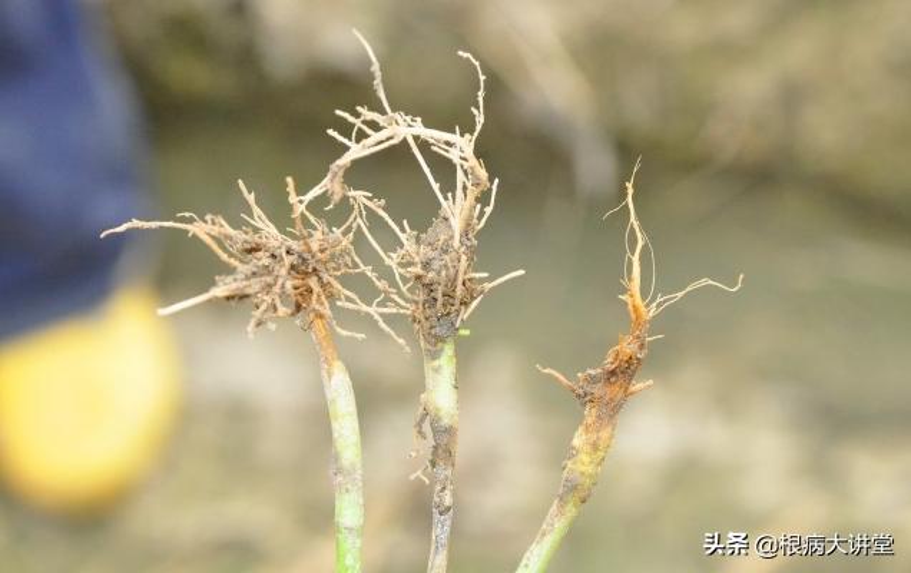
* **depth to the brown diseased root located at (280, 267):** 14in
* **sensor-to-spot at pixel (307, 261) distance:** 14in
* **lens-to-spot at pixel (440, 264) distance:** 13in
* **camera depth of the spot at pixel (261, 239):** 14in
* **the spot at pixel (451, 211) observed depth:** 14in
